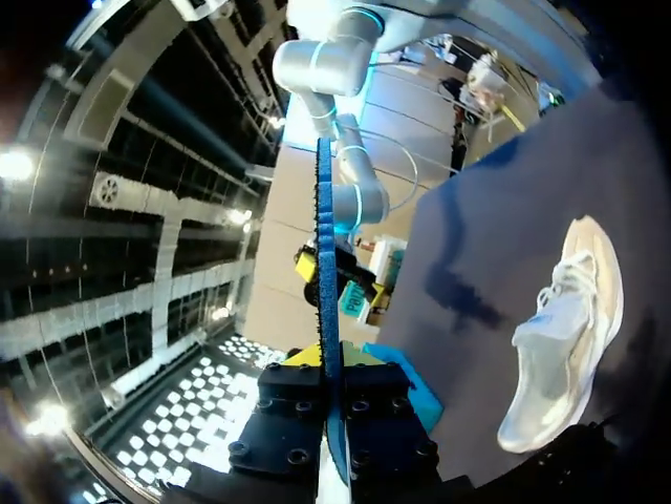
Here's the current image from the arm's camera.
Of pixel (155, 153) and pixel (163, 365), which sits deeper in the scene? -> pixel (163, 365)
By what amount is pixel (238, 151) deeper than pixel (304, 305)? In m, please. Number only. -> 2.83
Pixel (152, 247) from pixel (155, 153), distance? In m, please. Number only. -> 2.09
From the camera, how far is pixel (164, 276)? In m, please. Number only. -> 4.28
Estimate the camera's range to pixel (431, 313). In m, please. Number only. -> 0.60
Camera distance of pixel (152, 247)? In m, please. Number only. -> 3.82
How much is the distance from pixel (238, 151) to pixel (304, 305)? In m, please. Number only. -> 5.07
